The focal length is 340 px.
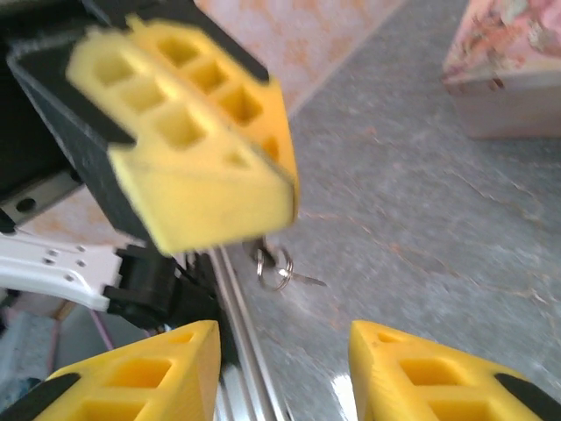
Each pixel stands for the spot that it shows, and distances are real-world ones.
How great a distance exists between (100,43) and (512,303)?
1.038 ft

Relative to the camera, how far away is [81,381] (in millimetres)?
62

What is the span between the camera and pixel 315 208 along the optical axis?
458 mm

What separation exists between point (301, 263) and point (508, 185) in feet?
0.774

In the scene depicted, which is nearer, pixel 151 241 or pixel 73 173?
pixel 151 241

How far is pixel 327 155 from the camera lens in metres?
0.494

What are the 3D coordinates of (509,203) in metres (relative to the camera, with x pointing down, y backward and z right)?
(-0.003, -0.308, 0.205)

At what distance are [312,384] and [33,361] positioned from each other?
2.071ft

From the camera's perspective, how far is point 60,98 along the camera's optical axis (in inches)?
2.89

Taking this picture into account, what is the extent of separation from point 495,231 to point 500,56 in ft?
0.491

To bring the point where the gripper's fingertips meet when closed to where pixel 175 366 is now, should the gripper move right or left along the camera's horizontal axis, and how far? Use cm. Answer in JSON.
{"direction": "left", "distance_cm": 2.2}

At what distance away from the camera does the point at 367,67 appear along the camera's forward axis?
536 mm

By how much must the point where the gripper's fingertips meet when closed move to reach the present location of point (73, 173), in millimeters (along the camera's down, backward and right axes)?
(-48, -30, -77)

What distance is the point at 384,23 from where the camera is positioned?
569 mm

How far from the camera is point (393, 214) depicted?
37.9 centimetres

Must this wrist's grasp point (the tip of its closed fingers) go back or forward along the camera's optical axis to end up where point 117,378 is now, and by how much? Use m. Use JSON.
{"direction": "back", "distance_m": 0.026}

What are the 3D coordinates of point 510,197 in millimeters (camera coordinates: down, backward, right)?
(-9, -310, 207)

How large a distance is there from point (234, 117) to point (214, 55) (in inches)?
0.71

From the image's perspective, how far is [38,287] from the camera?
1.124ft

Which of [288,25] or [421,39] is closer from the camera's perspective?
[421,39]

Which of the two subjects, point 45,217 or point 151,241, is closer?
point 151,241

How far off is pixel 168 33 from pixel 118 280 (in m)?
0.344

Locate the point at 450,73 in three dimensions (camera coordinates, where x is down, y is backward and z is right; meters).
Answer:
(-0.123, -0.310, 0.152)

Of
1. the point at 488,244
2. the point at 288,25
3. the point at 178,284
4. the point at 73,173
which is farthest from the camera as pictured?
the point at 288,25

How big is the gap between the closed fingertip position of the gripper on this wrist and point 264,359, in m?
0.328

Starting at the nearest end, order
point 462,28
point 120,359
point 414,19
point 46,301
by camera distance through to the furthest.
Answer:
point 120,359 → point 462,28 → point 414,19 → point 46,301

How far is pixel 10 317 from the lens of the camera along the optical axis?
0.790 metres
